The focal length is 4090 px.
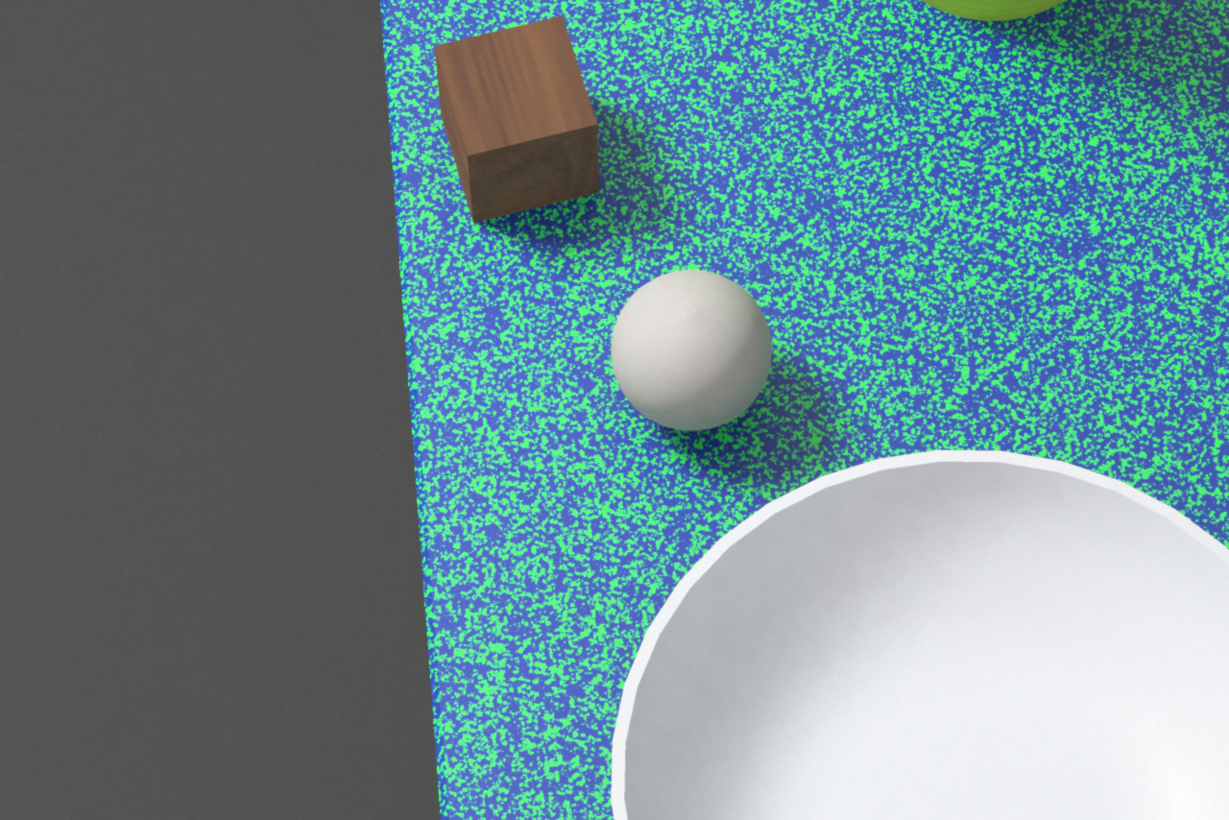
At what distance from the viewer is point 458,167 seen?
1052mm

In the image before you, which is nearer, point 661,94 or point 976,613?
point 976,613

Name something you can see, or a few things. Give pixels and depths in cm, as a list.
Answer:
- ball (691, 349): 99.0 cm

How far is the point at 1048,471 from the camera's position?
38.28 inches

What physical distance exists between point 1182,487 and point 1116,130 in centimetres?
10.4

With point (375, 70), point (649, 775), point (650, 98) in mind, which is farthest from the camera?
point (375, 70)

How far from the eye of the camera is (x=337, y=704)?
1.72 metres

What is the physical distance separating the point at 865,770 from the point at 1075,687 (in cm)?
5.5

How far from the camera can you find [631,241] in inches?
41.22

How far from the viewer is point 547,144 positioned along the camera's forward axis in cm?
102.6

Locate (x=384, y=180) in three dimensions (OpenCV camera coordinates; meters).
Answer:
(-0.103, -0.103, 1.833)

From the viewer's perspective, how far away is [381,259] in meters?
1.81

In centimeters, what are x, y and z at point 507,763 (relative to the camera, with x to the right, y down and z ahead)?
(-2.6, 8.5, 98.1)

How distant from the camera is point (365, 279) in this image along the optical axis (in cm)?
180.9

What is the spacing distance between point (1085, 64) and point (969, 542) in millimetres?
154

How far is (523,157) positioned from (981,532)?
0.497 feet

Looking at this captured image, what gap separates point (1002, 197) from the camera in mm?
1052

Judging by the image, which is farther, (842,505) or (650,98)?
(650,98)
